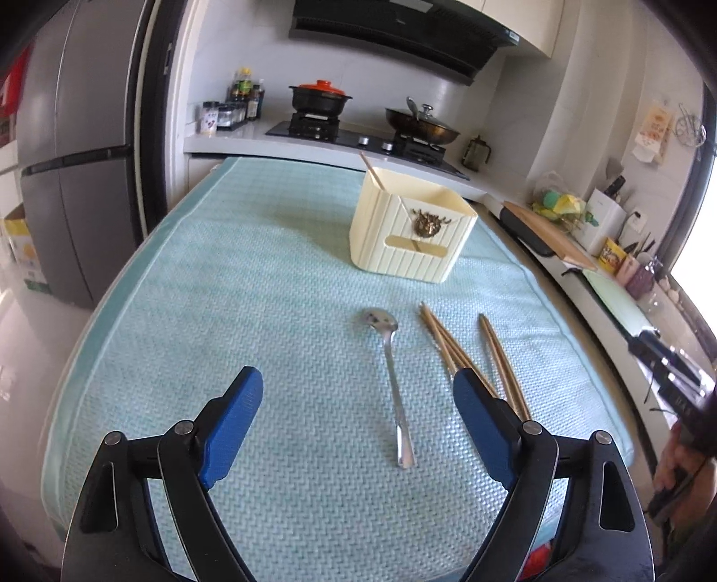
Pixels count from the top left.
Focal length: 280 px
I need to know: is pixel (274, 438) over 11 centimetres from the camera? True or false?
True.
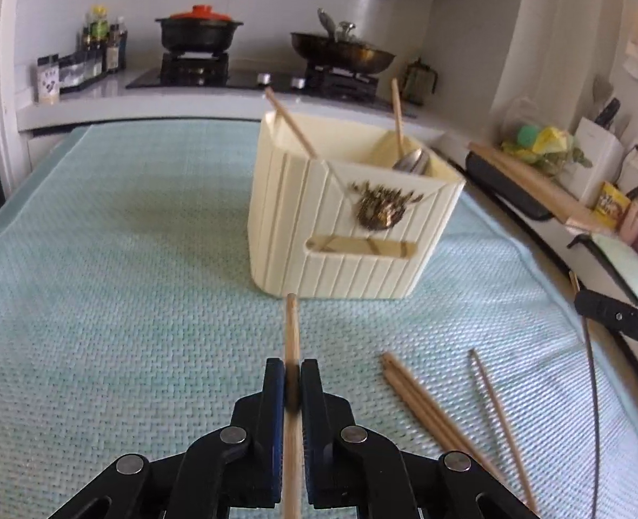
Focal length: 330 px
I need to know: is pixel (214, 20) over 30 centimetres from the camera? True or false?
True.
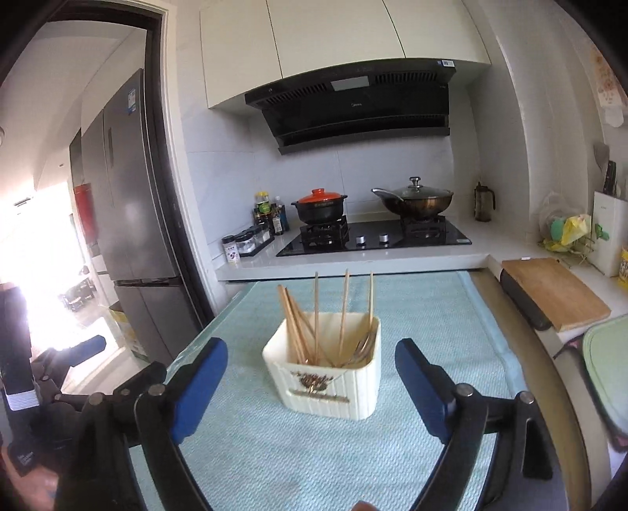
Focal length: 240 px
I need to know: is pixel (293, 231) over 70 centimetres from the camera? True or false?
True.
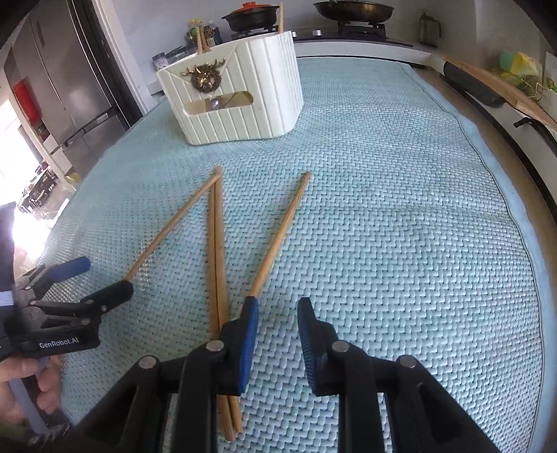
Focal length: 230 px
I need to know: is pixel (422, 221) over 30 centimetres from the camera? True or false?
False.
